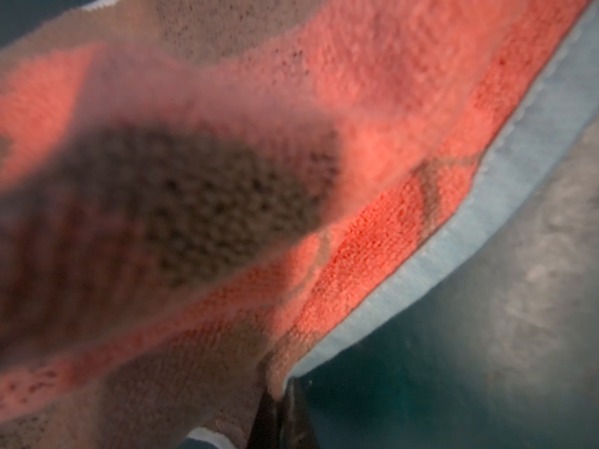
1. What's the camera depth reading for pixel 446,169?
It's about 72 millimeters away.
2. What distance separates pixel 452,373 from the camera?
About 79 millimeters from the camera.
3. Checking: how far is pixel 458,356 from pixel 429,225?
About 39 millimeters, straight-line.
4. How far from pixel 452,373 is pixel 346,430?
Around 41 millimeters, point to point.
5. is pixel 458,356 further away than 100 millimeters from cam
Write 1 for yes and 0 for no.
0
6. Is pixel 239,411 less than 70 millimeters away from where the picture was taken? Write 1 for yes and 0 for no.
0
